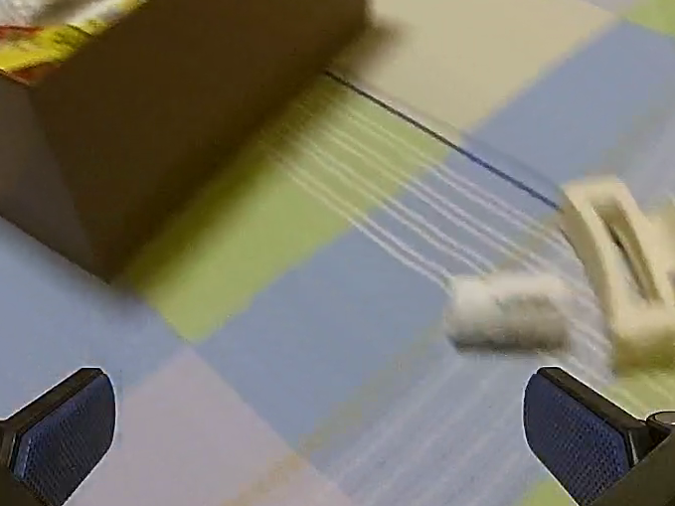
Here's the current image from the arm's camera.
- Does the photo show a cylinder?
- Yep
